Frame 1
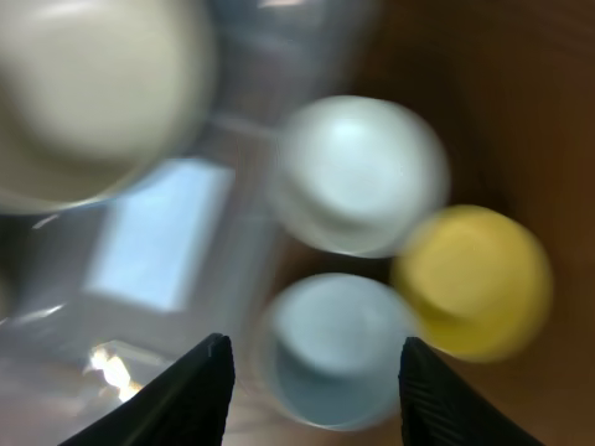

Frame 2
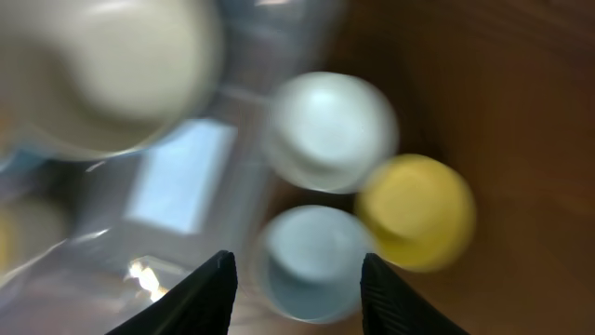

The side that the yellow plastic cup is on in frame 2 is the right.
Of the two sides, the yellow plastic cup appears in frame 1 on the right.
